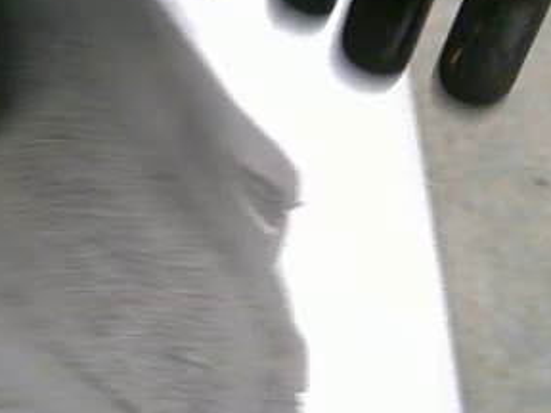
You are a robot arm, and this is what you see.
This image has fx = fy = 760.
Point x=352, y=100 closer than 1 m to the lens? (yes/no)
Yes
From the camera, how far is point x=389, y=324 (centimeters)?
48.9 cm
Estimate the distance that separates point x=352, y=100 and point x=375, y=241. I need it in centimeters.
10.2 cm
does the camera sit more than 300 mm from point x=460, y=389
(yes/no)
Yes
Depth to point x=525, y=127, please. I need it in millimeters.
710 mm
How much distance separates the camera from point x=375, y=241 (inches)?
19.8 in
